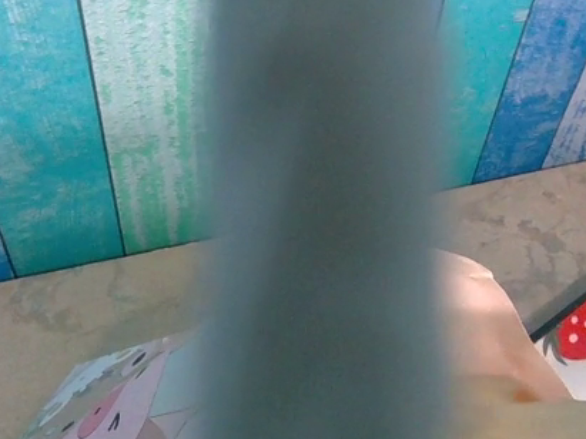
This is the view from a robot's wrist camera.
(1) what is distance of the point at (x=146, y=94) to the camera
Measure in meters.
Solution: 0.420 meters.
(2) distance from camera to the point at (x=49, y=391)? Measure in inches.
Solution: 15.6 inches.
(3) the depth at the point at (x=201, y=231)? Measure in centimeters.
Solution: 52.7 centimeters.
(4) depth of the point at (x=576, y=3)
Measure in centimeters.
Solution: 50.7 centimeters.
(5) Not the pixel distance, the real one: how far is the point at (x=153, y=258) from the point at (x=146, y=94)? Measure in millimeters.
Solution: 150 millimeters.
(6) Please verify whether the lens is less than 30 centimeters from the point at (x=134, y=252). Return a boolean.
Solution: False
